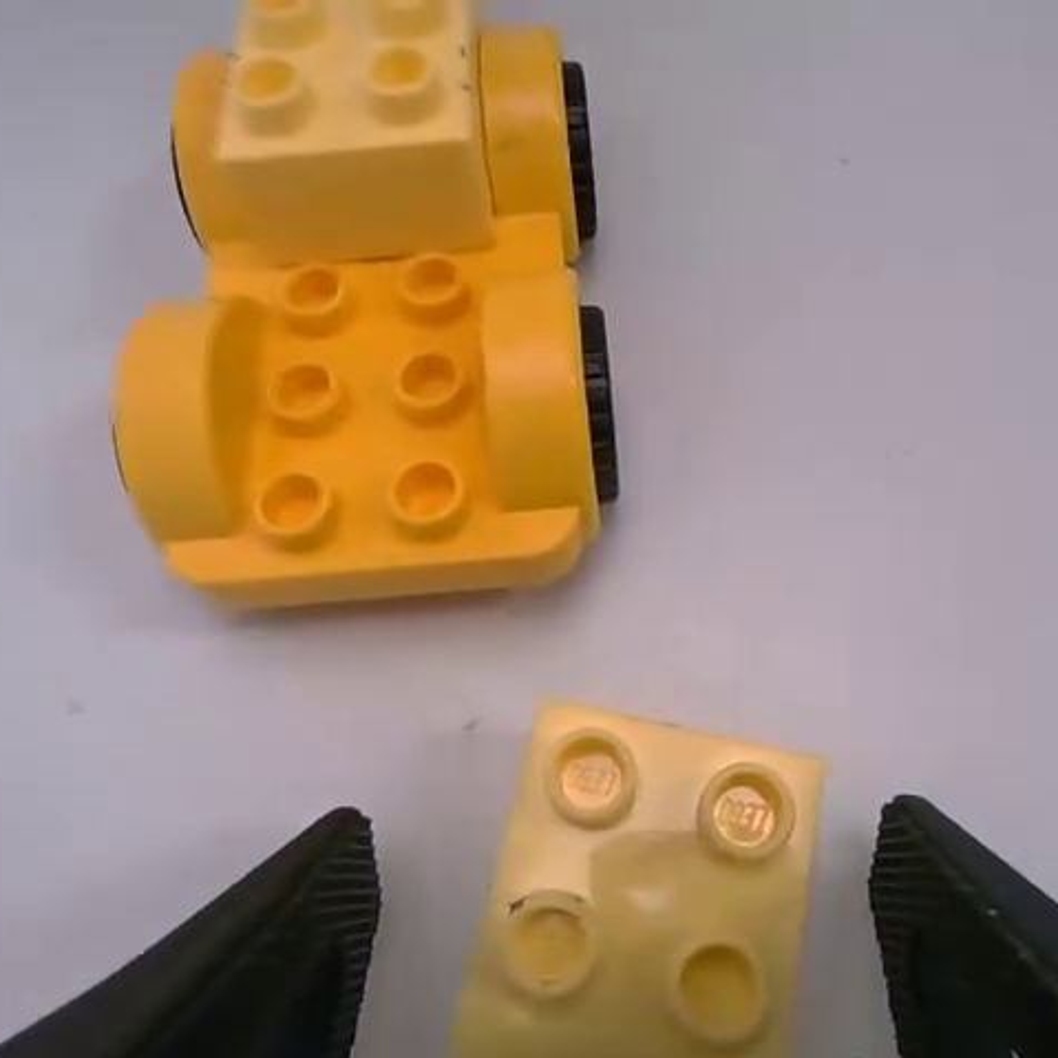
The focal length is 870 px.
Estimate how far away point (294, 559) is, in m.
0.10
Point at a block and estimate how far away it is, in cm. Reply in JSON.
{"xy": [650, 893], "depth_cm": 8.8}
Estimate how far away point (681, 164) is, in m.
0.16
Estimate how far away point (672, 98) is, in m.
0.16
